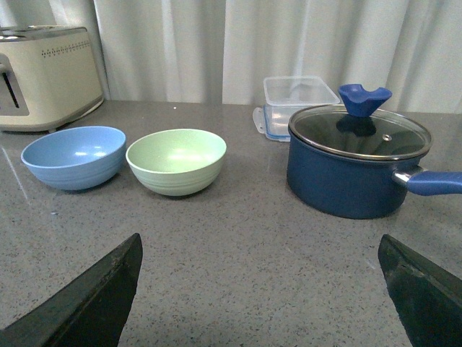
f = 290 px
Input: Stitching this image onto the left end of a panorama, would the blue bowl at column 74, row 169 sit nearer the stitch line than the far edge?
a) yes
b) no
Output: b)
Input: Would the NumPy slice img[:, :img.shape[1] // 2] include the blue bowl at column 74, row 169?
a) no
b) yes
Output: b)
